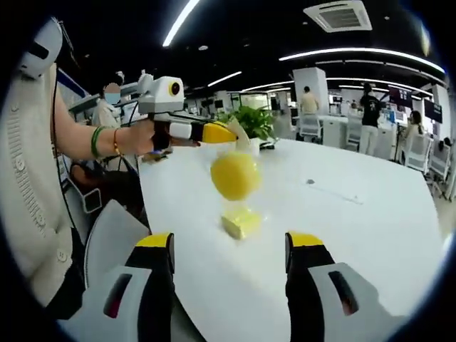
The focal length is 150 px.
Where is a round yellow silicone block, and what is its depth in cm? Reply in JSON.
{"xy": [235, 174], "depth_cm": 21.8}
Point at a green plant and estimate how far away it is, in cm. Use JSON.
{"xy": [255, 121], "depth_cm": 81.8}
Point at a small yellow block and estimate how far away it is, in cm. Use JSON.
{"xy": [239, 221], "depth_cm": 37.8}
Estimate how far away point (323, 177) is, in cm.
58.0
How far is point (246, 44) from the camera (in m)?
2.85
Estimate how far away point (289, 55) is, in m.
3.18
